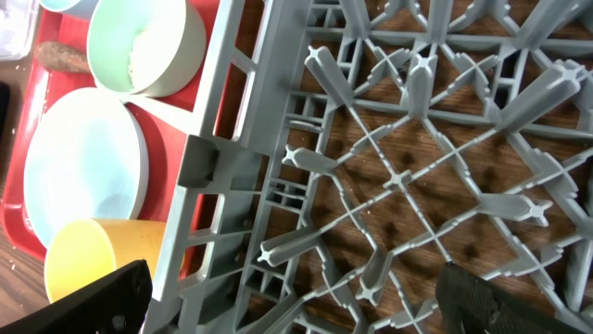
Q1. Am I right that the point at column 187, row 28 is closer to the camera than the point at column 238, row 59, or not? (yes/no)
A1. no

Q2. Report the depth value at the point at column 373, row 22. Report lengths in centimeters.
A2. 21.9 centimetres

Q3. Find the distance between the point at column 335, row 120 and the camera. Report lengths in centimeters.
A3. 23.8 centimetres

Q4. What is the depth value of the point at column 162, row 98 in centimeters?
A4. 30.4 centimetres

Q5. In terms of distance from the camera, does the point at column 78, row 320 exceed the point at column 183, row 216? (yes/no)
A5. no

